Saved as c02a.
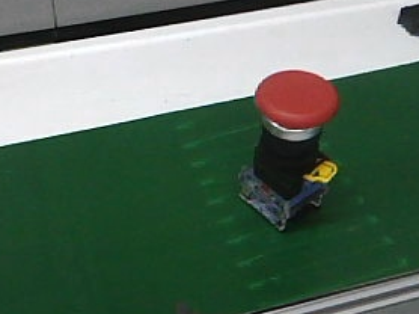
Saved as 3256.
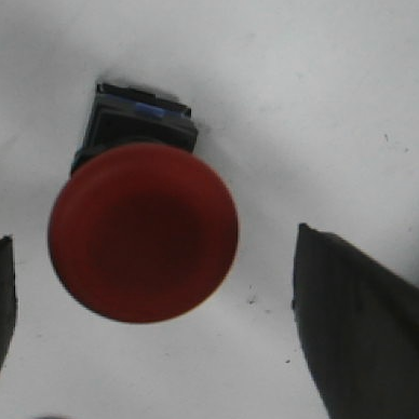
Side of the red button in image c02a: right.
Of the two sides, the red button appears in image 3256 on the left.
